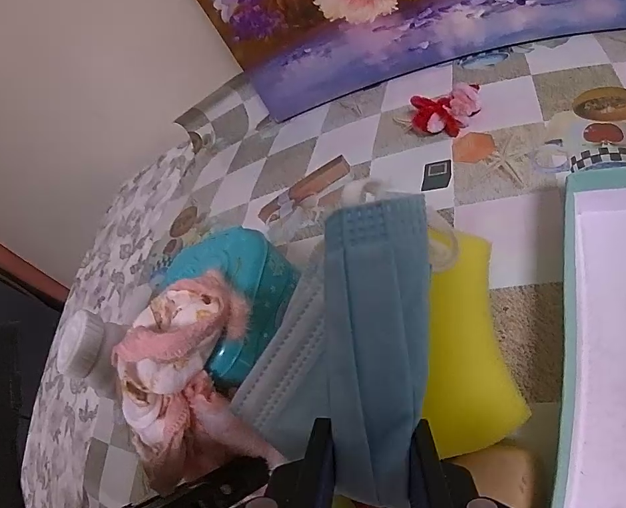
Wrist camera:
Roughly how far is the yellow sponge seen at (x=465, y=340) from the cloth seen at (x=172, y=347) in the actual scene in centimeters? No need to be exact.
Answer:
about 11 centimetres
So which is further, the cloth seen at (x=172, y=347) or the blue face mask seen at (x=372, y=347)?
Answer:
the cloth
closest to cam between the red-and-pink bow seen at (x=442, y=111) and the yellow sponge seen at (x=465, y=340)?
Answer:
the yellow sponge
From where the camera is, is the surface at (x=418, y=336) the more distant one compared to the surface at (x=500, y=210)?
Answer:
nope
Could you figure out which of the surface at (x=80, y=288) and the surface at (x=51, y=475) is farther away?
Answer:
the surface at (x=80, y=288)
Give me the direct distance from the blue face mask seen at (x=372, y=347) to the red-and-pink bow seen at (x=442, y=111). Use centimeters. No need to be exact.
Answer:
about 22 centimetres
How much distance lies between the surface at (x=500, y=210) and the surface at (x=441, y=1), point to point in centimeters? No need to be exact.
Answer:
about 21 centimetres
Estimate how far from the lens the surface at (x=613, y=180) is. Use centimeters. No need to be exact.
Answer:
about 16 centimetres
